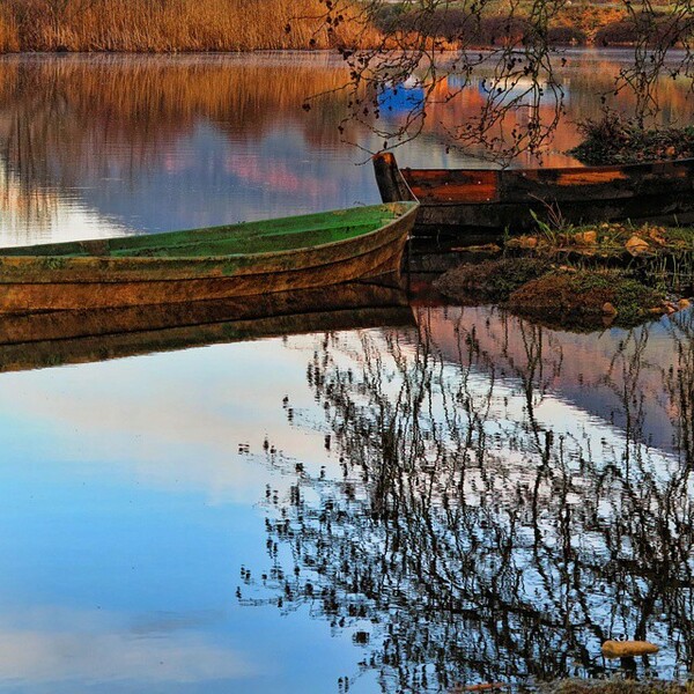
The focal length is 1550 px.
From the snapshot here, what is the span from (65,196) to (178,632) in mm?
14108

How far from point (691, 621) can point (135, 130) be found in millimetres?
23379

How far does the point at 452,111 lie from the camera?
37375 millimetres

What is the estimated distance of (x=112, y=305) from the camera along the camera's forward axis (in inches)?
482

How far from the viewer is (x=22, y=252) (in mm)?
12234

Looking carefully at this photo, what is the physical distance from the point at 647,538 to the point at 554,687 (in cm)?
188

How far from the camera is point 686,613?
6059mm

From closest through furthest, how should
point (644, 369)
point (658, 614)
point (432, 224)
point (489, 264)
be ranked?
point (658, 614) → point (644, 369) → point (489, 264) → point (432, 224)

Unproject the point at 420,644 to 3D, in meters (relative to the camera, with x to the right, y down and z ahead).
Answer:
(0.27, 1.11, 5.78)

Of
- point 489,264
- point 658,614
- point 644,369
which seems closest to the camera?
point 658,614

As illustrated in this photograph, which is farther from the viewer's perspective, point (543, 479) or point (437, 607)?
point (543, 479)

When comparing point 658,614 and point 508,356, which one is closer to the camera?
point 658,614

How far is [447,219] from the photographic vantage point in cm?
1667

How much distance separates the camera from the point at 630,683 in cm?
520

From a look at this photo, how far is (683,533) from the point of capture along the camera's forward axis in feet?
23.1

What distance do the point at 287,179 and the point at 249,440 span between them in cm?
1346

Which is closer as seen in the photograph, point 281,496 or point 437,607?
point 437,607

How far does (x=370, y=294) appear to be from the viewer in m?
13.6

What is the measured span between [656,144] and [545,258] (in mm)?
10658

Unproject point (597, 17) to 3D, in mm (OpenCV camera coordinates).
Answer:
(10341, -13589, 64062)

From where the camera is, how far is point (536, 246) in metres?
15.3

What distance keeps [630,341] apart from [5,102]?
73.1ft

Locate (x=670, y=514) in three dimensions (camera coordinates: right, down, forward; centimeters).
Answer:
(154, 79, 737)
